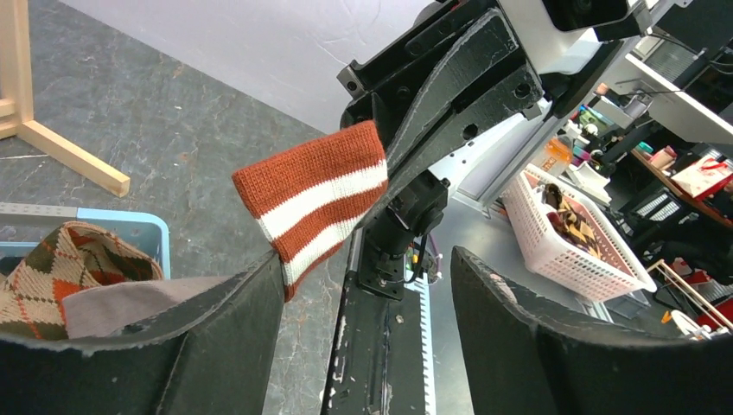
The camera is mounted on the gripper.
Operator: How far back from the lens is the surface at <345, 39> (mm)?
Robot: The camera is 692 mm from the surface at <345, 39>.
Operator: how far between the surface at <186, 138> and the surface at <7, 240>
Report lengths in mm.
Robot: My estimate is 295 mm.
Operator: Report the depth value at the surface at <225, 28>. Report lengths in mm.
Robot: Its depth is about 691 mm.
